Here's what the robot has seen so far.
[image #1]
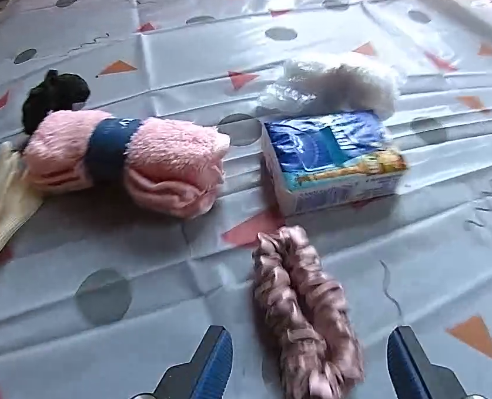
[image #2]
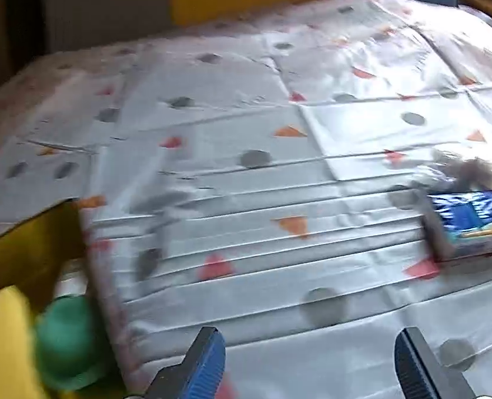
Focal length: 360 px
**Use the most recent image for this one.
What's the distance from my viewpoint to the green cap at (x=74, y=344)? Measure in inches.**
7.6 inches

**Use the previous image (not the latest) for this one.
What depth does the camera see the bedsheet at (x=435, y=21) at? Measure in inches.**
13.6 inches

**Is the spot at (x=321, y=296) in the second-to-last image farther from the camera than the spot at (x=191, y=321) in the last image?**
no

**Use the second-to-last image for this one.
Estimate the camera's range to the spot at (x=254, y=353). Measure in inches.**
5.9 inches

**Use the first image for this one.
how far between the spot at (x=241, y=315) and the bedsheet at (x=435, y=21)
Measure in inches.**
15.3 inches

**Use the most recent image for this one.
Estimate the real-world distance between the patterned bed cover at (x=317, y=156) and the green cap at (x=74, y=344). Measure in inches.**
10.7 inches

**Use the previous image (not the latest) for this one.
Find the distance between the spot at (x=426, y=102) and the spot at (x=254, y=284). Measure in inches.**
8.2 inches

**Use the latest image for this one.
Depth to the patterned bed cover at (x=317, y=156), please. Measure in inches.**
13.8 inches

